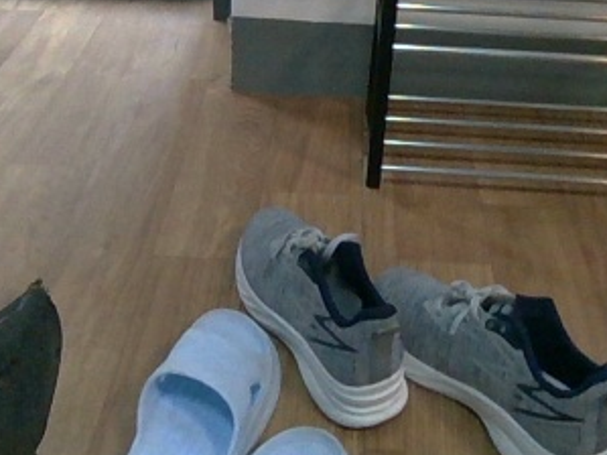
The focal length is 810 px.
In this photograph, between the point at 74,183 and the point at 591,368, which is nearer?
the point at 591,368

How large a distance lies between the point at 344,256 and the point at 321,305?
48mm

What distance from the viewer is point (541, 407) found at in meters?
0.657

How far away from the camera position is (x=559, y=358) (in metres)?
0.673

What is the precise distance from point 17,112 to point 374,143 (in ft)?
1.764

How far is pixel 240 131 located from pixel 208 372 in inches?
19.51

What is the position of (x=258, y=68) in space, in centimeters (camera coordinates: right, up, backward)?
(-6.5, 23.2, -116.5)

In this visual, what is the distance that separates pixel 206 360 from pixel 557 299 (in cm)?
38.0

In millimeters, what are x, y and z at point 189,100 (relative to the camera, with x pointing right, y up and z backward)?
(-167, 187, -1184)

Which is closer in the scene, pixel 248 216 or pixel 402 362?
pixel 402 362

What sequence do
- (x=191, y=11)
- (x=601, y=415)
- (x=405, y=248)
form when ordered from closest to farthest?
(x=601, y=415)
(x=405, y=248)
(x=191, y=11)

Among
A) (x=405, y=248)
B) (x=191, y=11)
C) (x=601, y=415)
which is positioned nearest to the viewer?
(x=601, y=415)

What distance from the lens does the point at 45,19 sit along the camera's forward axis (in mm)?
1442

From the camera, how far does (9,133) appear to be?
111.1 centimetres

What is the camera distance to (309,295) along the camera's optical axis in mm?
739

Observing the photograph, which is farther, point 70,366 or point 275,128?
point 275,128

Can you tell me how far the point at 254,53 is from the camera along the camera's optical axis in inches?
45.38

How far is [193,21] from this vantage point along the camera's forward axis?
1.429m

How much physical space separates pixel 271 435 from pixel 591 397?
0.266m

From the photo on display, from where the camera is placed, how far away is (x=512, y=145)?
3.538 ft

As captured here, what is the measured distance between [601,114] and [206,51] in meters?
0.630

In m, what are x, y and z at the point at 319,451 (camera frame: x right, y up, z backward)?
(0.013, -0.172, -0.646)

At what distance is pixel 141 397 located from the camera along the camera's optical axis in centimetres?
70.1
